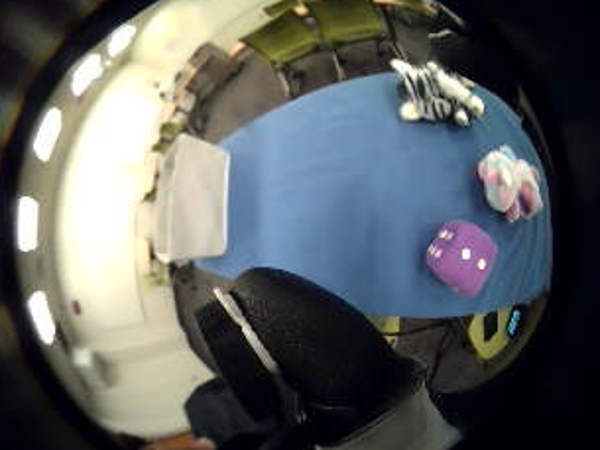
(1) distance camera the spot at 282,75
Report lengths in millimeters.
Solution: about 965mm
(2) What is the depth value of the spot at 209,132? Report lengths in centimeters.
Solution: about 184.8cm
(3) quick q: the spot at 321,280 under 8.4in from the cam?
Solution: nope
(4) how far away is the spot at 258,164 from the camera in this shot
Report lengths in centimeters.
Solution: about 36.0cm
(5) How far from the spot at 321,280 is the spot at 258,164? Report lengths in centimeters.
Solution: about 30.6cm
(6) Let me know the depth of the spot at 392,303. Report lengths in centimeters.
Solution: about 21.8cm
